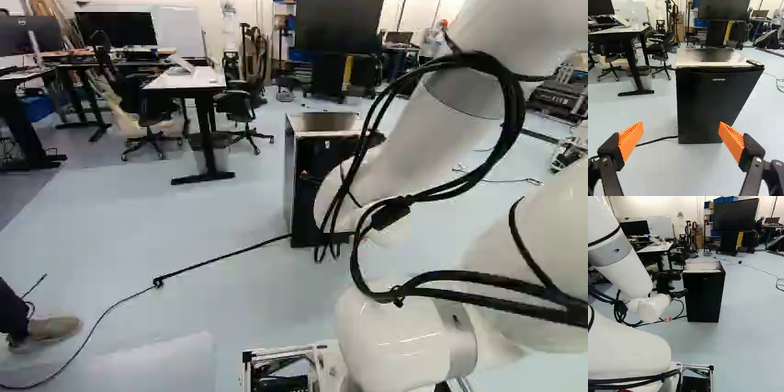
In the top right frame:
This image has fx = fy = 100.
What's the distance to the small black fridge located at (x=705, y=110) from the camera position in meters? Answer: 0.680 m.
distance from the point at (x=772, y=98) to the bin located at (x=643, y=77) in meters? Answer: 2.066 m.
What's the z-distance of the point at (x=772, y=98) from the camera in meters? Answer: 1.623 m.
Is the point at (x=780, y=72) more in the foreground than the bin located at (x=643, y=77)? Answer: No.
